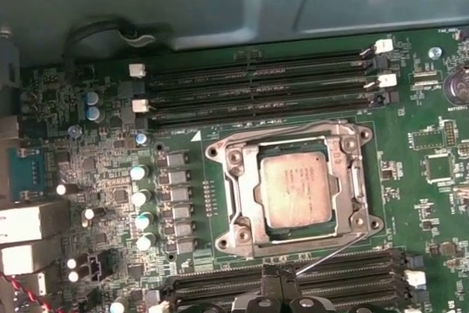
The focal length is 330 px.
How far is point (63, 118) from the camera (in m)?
0.20
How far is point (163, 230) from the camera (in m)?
0.20
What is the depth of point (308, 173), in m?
0.20
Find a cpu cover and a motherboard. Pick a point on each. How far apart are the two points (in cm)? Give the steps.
Cpu cover: at (239, 193), depth ≈ 19.7 cm
Motherboard: at (461, 193), depth ≈ 20.3 cm
Gap in the image plane ≈ 13.6 cm
Depth gap = 20.3 − 19.7 = 0.6 cm
Straight-line distance = √(gap in the image plane² + depth gap²) = √(13.6² + 0.6²) = 13.6 cm
